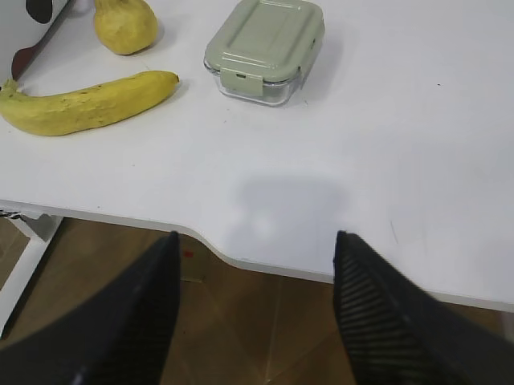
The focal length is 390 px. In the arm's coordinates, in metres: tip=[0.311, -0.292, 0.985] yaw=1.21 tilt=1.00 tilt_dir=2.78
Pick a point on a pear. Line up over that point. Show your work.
Pear: pixel (125, 24)
Going straight down, the gripper lands at: (251, 360)
Error right in the picture ≈ -0.144 m
Error up in the picture ≈ 0.358 m
Picture right, in the arm's axes = (cos(yaw), sin(yaw)) = (cos(1.21), sin(1.21)) = (0.353, 0.936)
Picture up, in the arm's axes = (-sin(yaw), cos(yaw)) = (-0.936, 0.353)
Move = error right × picture right + error up × picture up = -0.144 × (0.353, 0.936) + 0.358 × (-0.936, 0.353) = (-0.386, -0.008) m
Target = tip + move = (0.311, -0.292) + (-0.386, -0.008) = (-0.075, -0.300) m
Length of the move = √((-0.386)² + (-0.008)²) = 0.386 m
Lined up before the move (within 0.02 m)? 0.386 ≥ 0.02, so no
